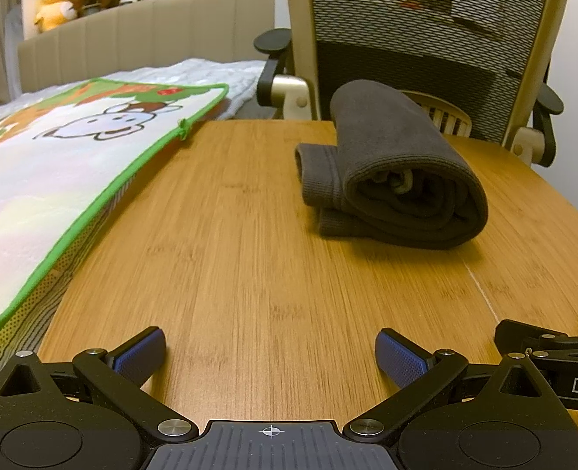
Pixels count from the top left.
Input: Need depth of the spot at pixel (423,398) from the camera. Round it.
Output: ~7 centimetres
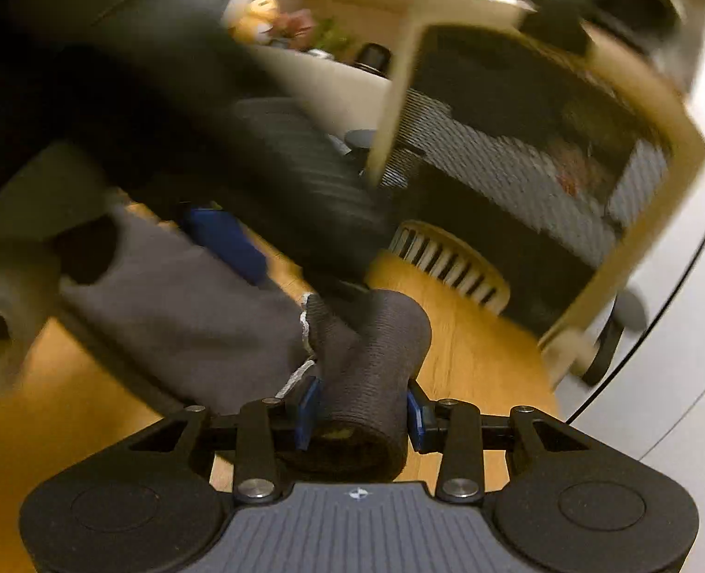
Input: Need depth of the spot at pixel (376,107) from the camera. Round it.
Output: ~118 centimetres
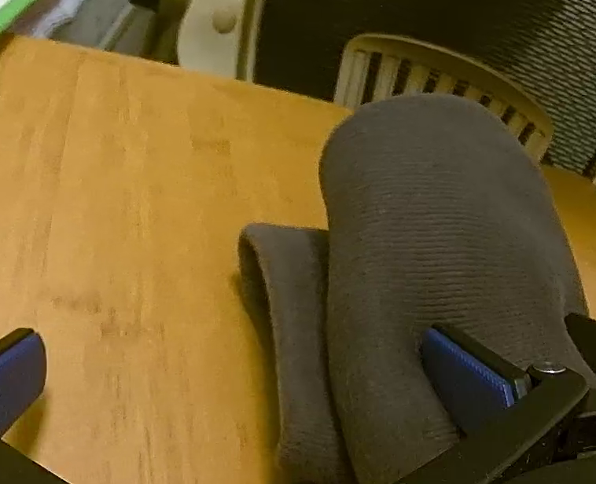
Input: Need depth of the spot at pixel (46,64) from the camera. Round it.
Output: ~29 centimetres
